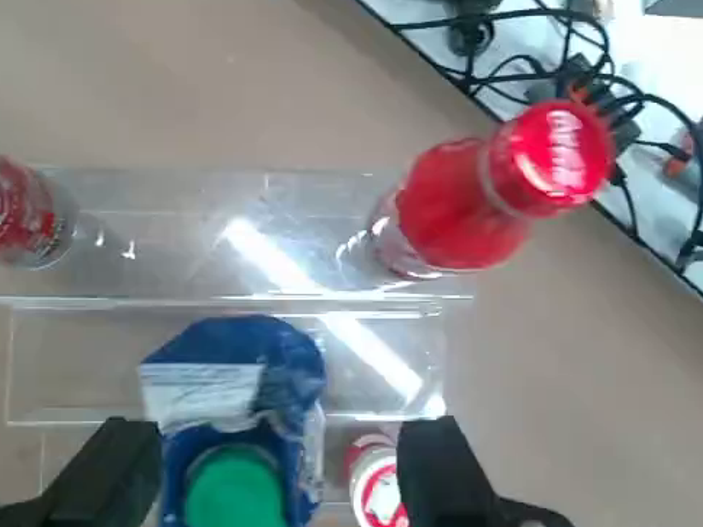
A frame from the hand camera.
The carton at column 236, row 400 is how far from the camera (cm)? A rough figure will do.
Around 18 cm.
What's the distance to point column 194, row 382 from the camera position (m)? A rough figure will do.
Around 0.17 m.
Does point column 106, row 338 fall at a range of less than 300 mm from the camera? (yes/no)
No.
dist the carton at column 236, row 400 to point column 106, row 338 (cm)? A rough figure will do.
Around 31 cm.
